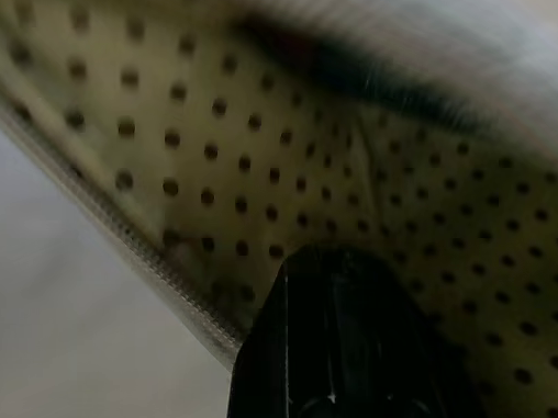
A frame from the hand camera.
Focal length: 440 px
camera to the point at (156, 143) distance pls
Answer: About 8.4 cm.
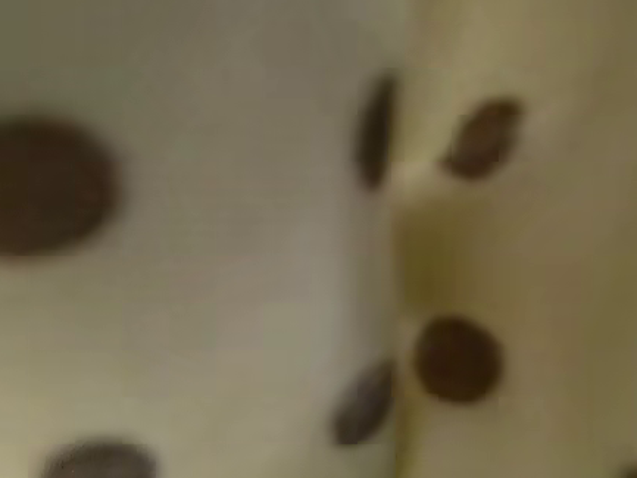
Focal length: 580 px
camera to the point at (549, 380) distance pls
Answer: About 6.8 cm.
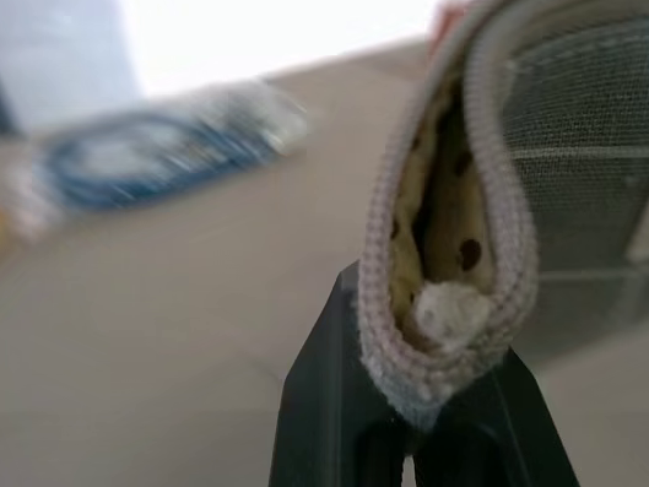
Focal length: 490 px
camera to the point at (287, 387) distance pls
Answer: About 6.5 cm.
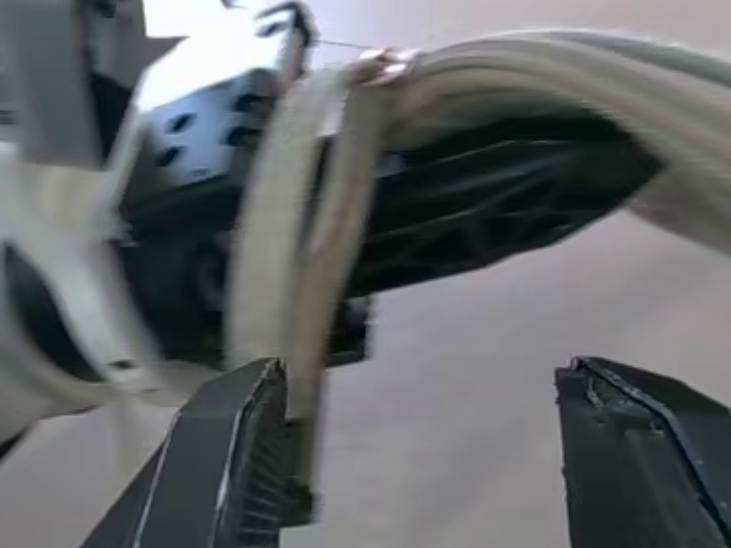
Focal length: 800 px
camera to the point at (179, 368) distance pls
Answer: About 16.2 cm.
